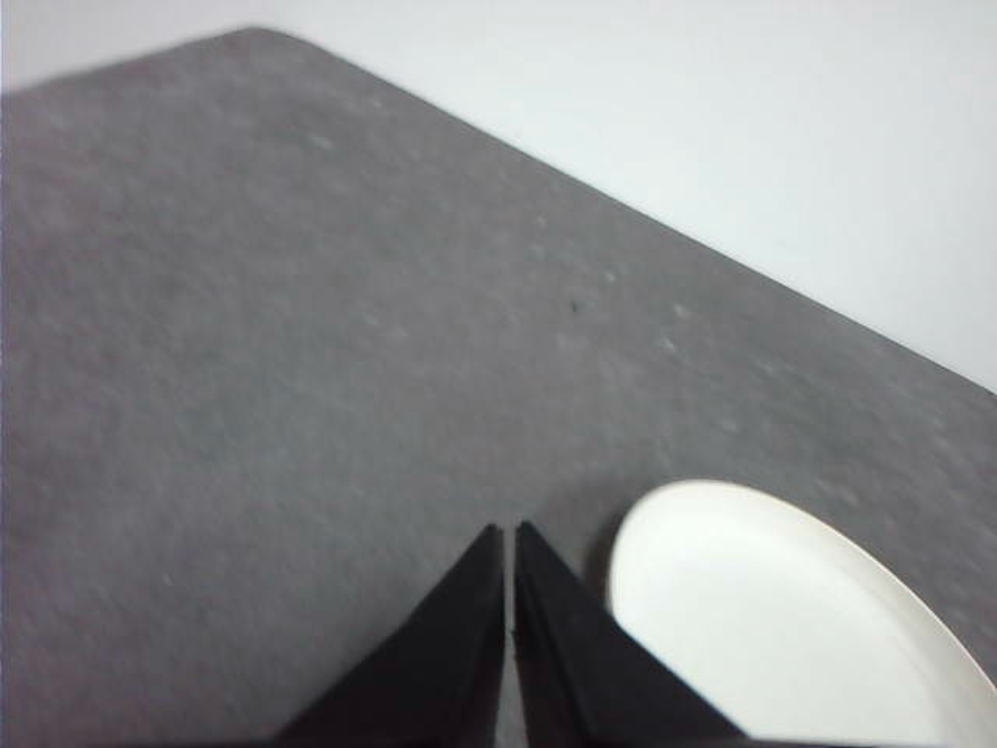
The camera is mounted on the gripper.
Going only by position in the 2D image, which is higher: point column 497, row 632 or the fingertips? The fingertips
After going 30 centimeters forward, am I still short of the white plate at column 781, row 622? Nope
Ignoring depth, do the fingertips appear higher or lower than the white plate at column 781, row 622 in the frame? Higher
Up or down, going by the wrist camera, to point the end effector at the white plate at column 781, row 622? down
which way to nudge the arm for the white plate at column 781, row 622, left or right right
